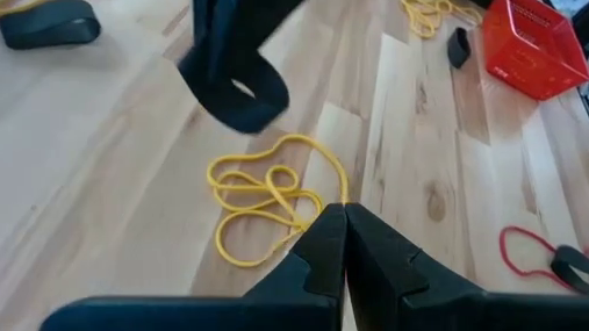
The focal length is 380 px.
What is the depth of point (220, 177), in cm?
23.6
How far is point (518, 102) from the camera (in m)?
0.45
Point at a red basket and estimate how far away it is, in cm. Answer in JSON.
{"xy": [536, 59], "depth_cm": 42.4}
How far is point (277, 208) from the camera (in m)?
0.24
